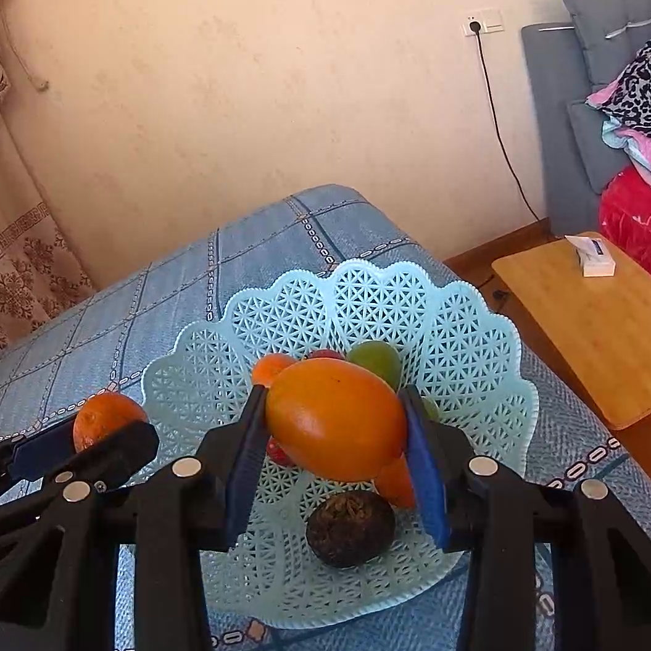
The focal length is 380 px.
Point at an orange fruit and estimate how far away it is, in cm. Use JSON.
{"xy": [334, 415], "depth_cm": 9.9}
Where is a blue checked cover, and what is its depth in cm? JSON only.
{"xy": [100, 343], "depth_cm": 40.5}
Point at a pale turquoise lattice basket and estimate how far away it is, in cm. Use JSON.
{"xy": [460, 352], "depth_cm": 19.8}
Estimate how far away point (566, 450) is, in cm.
15.4
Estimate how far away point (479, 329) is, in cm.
18.7
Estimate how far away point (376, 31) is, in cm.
92.6
